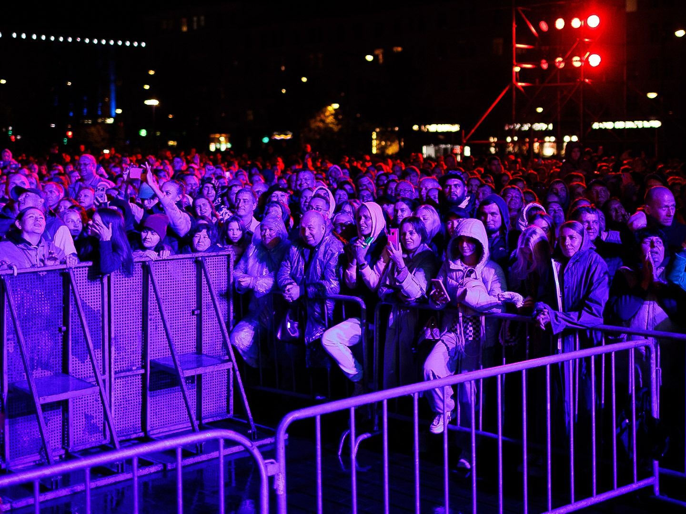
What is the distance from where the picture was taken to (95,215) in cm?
795

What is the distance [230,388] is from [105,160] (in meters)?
21.2

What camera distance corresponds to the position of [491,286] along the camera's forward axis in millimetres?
7641

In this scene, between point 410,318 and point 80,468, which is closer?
point 80,468

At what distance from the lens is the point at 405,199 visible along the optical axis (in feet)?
36.6

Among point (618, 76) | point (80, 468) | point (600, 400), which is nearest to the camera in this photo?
point (80, 468)

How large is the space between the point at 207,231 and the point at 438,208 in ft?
9.99

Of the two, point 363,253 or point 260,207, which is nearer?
point 363,253

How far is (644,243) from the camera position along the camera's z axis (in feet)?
24.6

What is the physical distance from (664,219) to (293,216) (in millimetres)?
6338

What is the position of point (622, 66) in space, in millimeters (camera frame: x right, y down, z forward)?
(9475, -6464, 33592)

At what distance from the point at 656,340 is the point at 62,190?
31.8ft

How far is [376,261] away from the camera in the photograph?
346 inches

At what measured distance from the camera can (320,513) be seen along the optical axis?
4.69 meters

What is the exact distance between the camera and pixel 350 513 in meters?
6.56

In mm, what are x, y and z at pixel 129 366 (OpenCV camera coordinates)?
(-1748, 899, 7989)

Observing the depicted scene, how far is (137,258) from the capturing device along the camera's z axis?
26.6 ft

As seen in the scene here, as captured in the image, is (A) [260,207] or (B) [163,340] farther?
(A) [260,207]

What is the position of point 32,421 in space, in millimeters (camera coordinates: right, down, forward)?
(-2373, 1262, 7442)

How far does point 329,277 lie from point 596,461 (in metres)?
2.83

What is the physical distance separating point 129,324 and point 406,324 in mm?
2251

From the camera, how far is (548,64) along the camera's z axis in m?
27.3

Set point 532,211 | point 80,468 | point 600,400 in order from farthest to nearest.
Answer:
point 532,211 > point 600,400 > point 80,468
